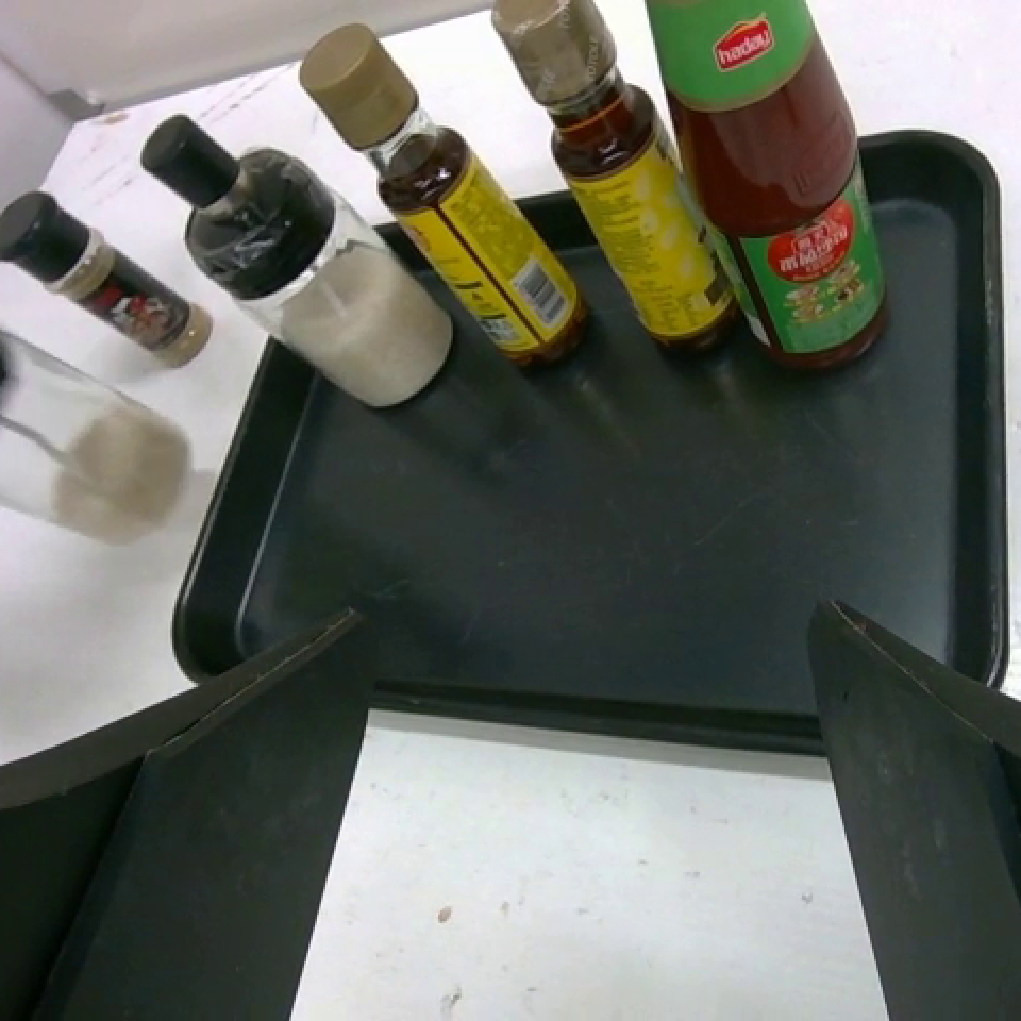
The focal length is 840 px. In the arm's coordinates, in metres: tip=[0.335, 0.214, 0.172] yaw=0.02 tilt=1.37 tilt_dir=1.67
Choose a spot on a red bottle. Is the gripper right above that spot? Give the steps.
Red bottle: at (775, 160)
Spot straight below the gripper: (784, 773)
Offset right in the picture: about 0.039 m
Offset up in the picture: about 0.143 m
Picture right, in the arm's axes = (cos(yaw), sin(yaw)) = (cos(0.02), sin(0.02)) = (1.000, 0.020)
Picture up, in the arm's axes = (-sin(yaw), cos(yaw)) = (-0.020, 1.000)
Move = offset right * picture right + offset up * picture up = 0.039 * (1.000, 0.020) + 0.143 * (-0.020, 1.000) = (0.036, 0.144) m
Target = tip + move = (0.335, 0.214) + (0.036, 0.144) = (0.371, 0.358) m
Distance to move = sqrt(0.036^2 + 0.144^2) = 0.148 m
Lined up (within 0.02 m)? 0.148 >= 0.02, so no
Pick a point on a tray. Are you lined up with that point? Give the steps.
Tray: at (637, 532)
Spot straight below the gripper: (784, 773)
Offset right in the picture: about -0.047 m
Offset up in the picture: about 0.094 m
Picture right, in the arm's axes = (cos(yaw), sin(yaw)) = (cos(0.02), sin(0.02)) = (1.000, 0.020)
Picture up, in the arm's axes = (-sin(yaw), cos(yaw)) = (-0.020, 1.000)
Move = offset right * picture right + offset up * picture up = -0.047 * (1.000, 0.020) + 0.094 * (-0.020, 1.000) = (-0.049, 0.093) m
Target = tip + move = (0.335, 0.214) + (-0.049, 0.093) = (0.286, 0.307) m
Distance to move = sqrt((-0.049)^2 + 0.093^2) = 0.105 m
Lined up (within 0.02 m)? 0.105 >= 0.02, so no
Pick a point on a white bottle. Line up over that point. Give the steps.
White bottle: at (349, 320)
Spot straight below the gripper: (784, 773)
Offset right in the picture: about -0.150 m
Offset up in the picture: about 0.187 m
Picture right, in the arm's axes = (cos(yaw), sin(yaw)) = (cos(0.02), sin(0.02)) = (1.000, 0.020)
Picture up, in the arm's axes = (-sin(yaw), cos(yaw)) = (-0.020, 1.000)
Move = offset right * picture right + offset up * picture up = -0.150 * (1.000, 0.020) + 0.187 * (-0.020, 1.000) = (-0.154, 0.184) m
Target = tip + move = (0.335, 0.214) + (-0.154, 0.184) = (0.181, 0.398) m
Distance to move = sqrt((-0.154)^2 + 0.184^2) = 0.240 m
Already lined up (within 0.02 m)? 0.240 >= 0.02, so no
